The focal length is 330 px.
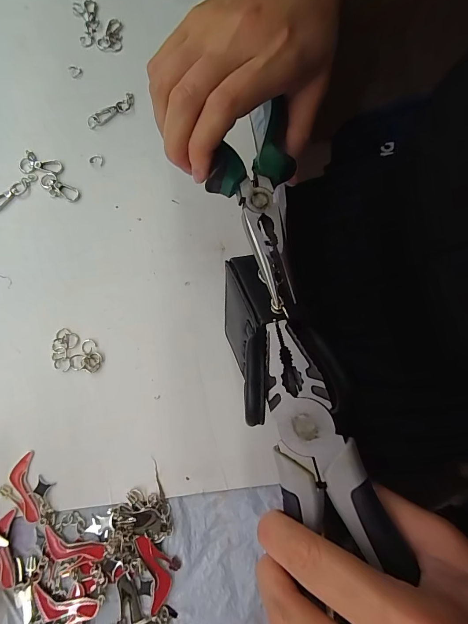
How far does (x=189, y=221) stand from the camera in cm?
28.7

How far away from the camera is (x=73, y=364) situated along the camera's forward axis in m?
0.244

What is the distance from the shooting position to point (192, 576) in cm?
23.1

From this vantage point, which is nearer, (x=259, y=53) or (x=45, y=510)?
(x=259, y=53)

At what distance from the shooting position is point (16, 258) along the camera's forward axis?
0.253 m

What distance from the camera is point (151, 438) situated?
0.244 metres

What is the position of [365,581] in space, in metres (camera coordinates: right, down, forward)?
(0.044, 0.094, 0.125)

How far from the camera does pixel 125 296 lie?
0.262 metres

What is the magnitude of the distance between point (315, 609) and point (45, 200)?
0.323 meters

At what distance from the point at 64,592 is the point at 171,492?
9.6cm

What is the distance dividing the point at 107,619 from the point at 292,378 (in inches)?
8.50

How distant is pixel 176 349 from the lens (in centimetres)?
25.7

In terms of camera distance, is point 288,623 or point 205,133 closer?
point 288,623

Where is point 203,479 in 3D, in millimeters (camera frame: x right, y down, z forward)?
(-25, 124, 243)

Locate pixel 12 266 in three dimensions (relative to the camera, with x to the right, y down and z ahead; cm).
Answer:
(-19.1, -4.0, 25.1)

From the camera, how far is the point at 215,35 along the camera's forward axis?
0.538ft

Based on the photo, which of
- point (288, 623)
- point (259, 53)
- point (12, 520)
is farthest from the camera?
point (12, 520)

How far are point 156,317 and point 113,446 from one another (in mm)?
105

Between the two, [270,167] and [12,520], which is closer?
[270,167]

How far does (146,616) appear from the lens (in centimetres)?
21.9

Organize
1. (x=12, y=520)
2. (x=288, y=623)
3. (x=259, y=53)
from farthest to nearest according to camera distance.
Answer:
1. (x=12, y=520)
2. (x=259, y=53)
3. (x=288, y=623)

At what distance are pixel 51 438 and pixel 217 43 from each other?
0.276 metres

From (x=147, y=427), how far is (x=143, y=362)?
0.050 meters
